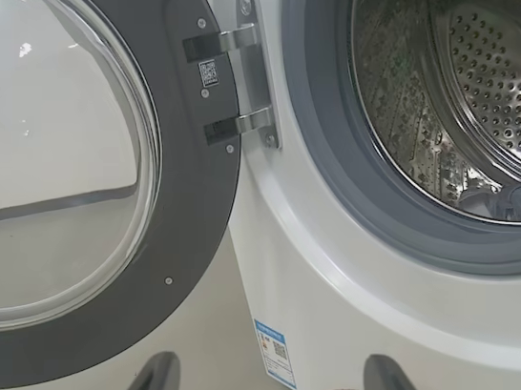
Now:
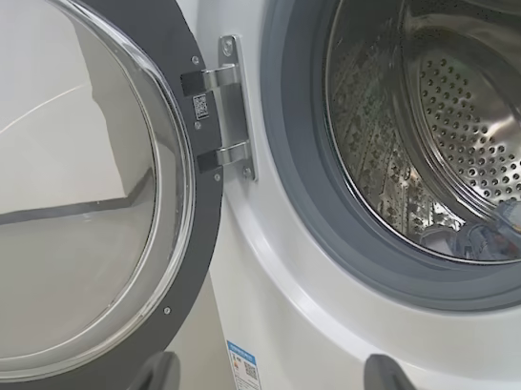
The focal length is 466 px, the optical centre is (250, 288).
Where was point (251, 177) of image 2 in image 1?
[275, 145]
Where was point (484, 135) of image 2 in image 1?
[520, 93]
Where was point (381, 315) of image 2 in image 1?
[416, 284]
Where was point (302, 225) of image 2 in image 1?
[330, 194]
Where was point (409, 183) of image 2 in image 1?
[441, 148]
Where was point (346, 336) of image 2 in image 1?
[380, 308]
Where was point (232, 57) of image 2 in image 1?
[251, 16]
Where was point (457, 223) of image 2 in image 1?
[494, 187]
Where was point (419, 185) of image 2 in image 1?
[451, 149]
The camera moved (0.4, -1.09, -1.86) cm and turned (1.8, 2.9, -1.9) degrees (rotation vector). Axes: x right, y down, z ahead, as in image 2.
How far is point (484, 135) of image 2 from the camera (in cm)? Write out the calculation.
Match in image 1: (520, 93)
Lens distortion: too large to triangulate
Estimated depth ≈ 60.2 cm
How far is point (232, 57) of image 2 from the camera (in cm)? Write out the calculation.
Match in image 1: (251, 16)
Lens distortion: small
Without the rotation = (251, 16) rotated by (-1.8, -2.9, 1.9) degrees = (236, 35)
Disparity in y = 35 - 57 = -22 px
Pixels from centre = 35 - 288 = -253 px
Depth = (focal length * move down - pixels from centre * move ahead) / disparity = (466 * (-1.09) - (-253) * (-1.86)) / (-22) = (-507.94 - 470.58) / (-22) = -978.52 / (-22) = 44.5 cm
